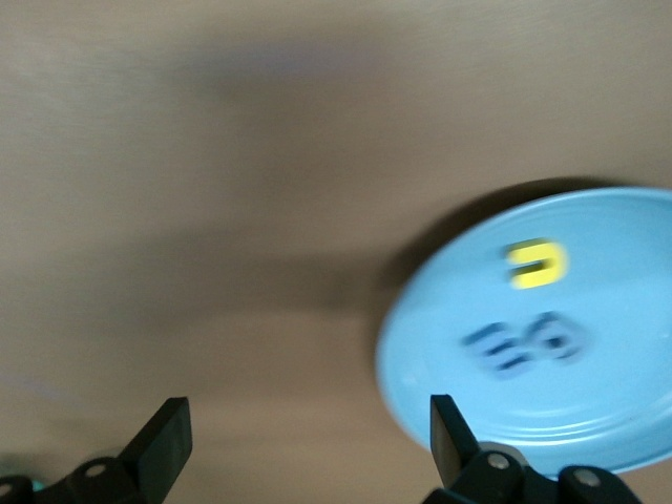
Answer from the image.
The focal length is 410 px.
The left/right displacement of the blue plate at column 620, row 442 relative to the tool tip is 0.185 m right.
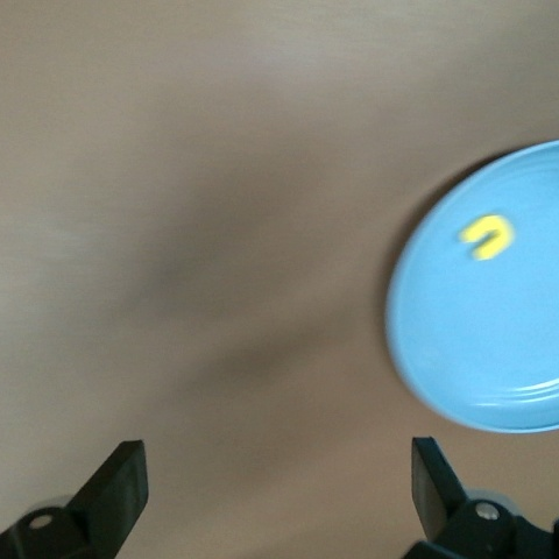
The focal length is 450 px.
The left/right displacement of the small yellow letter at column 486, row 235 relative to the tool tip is 0.118 m right.
